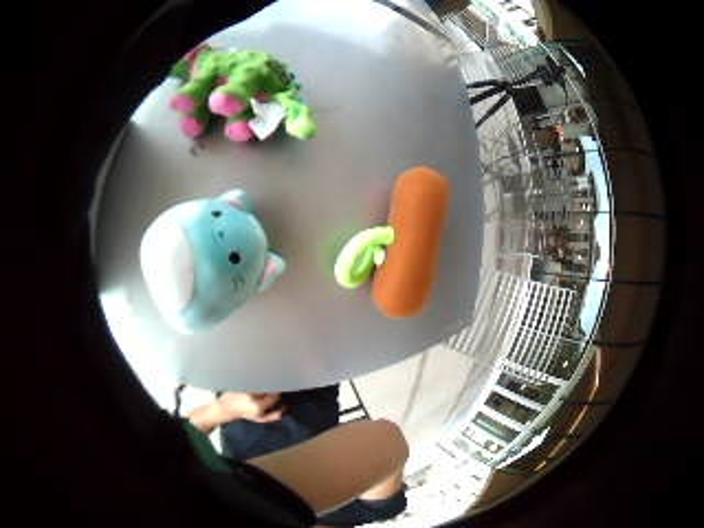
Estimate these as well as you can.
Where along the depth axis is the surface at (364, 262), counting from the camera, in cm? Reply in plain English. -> Roughly 21.8 centimetres.
